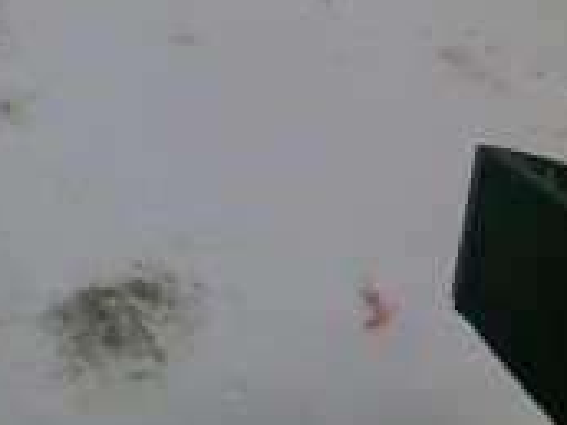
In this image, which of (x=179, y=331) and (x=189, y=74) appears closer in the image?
(x=179, y=331)

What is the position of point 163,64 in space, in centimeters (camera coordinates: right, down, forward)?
(-3.6, -4.4, 20.8)

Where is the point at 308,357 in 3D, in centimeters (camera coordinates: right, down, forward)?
(0.4, 2.8, 14.6)

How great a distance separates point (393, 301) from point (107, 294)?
0.061m

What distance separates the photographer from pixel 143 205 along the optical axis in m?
0.165

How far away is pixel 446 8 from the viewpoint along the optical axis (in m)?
0.264

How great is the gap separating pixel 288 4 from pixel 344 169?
83 mm

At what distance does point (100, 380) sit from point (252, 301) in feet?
0.122

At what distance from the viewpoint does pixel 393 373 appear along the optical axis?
14.8 cm

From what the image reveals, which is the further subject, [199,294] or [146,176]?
[146,176]

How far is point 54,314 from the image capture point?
13.9 centimetres

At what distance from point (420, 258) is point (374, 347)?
0.097 feet

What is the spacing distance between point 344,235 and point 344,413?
4.6 cm

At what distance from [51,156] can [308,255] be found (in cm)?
6.7

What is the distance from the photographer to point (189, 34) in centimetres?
22.2

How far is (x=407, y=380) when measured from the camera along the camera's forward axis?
148mm

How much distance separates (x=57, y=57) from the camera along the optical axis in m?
0.200

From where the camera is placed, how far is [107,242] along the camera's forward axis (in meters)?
0.155

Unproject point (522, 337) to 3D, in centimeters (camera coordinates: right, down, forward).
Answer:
(2.8, 1.5, 9.4)

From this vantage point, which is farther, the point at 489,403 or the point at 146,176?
the point at 146,176

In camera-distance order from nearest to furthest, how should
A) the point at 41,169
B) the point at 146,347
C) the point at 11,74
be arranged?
the point at 146,347
the point at 41,169
the point at 11,74

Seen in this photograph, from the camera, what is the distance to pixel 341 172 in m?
0.189

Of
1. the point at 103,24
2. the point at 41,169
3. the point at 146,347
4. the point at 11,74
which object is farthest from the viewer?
the point at 103,24
